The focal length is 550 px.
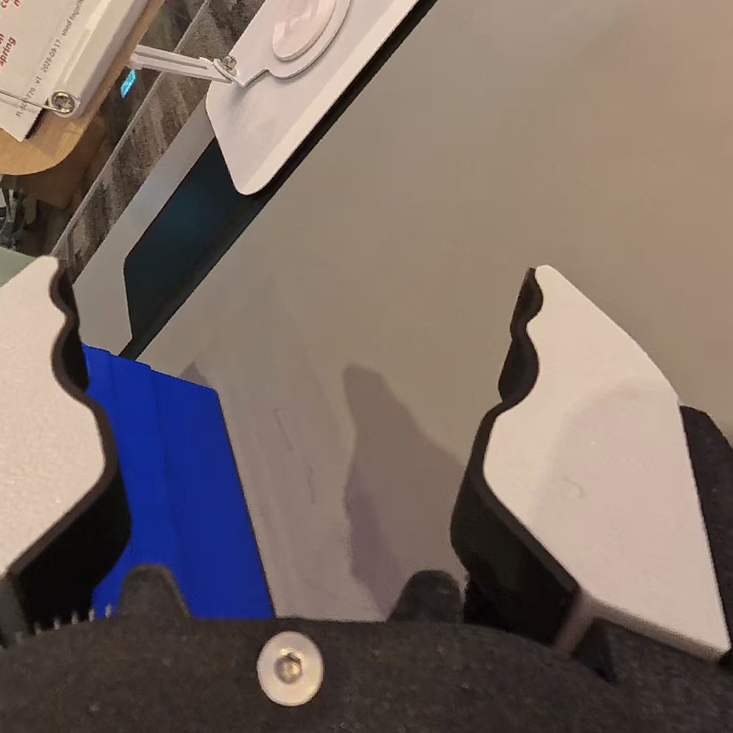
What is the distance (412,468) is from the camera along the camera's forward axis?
0.25 meters

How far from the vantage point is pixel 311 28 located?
33.9 centimetres

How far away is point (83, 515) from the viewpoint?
0.07 m

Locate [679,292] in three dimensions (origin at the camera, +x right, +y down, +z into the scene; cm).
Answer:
(10.0, -2.7, 19.3)

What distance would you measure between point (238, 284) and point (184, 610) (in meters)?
0.32

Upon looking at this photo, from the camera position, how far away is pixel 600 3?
0.22 meters

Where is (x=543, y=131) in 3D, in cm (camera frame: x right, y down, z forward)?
(7.3, -10.2, 23.1)

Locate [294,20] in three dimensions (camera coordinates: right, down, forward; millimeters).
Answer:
(-52, -248, 352)

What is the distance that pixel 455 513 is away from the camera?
0.274ft

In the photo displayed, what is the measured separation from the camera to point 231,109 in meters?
0.40

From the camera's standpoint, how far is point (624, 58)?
0.704 ft

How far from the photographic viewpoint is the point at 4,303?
0.09m

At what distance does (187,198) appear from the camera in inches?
16.93
